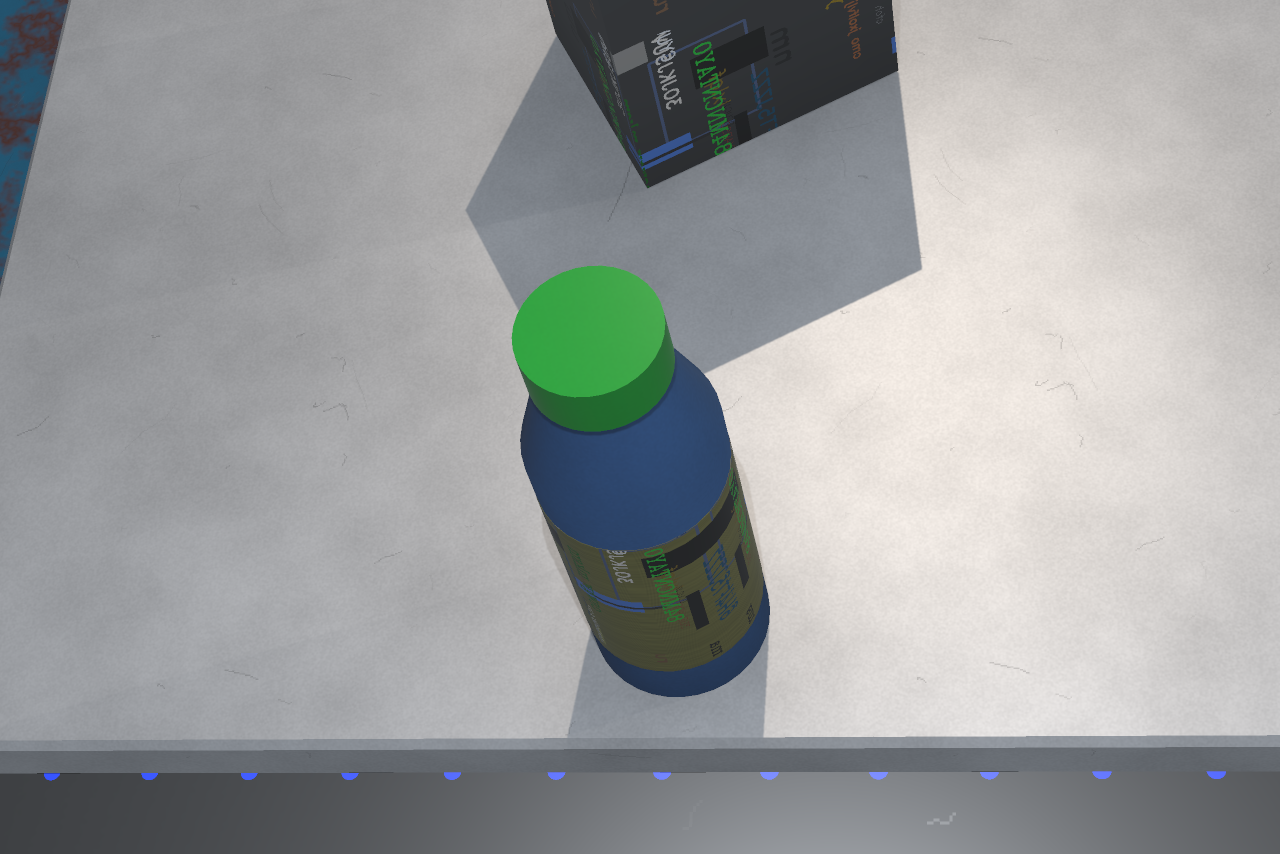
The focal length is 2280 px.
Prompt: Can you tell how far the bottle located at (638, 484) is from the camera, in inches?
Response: 17.9 inches

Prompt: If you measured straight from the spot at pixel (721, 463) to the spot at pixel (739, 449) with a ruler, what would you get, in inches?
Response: 3.9 inches

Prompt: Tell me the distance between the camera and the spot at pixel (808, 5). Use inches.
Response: 22.8 inches

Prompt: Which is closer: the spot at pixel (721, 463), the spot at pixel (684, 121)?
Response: The spot at pixel (721, 463)

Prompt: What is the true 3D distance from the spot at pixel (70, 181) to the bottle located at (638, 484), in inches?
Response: 10.3 inches

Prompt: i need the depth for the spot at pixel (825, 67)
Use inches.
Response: 23.7 inches

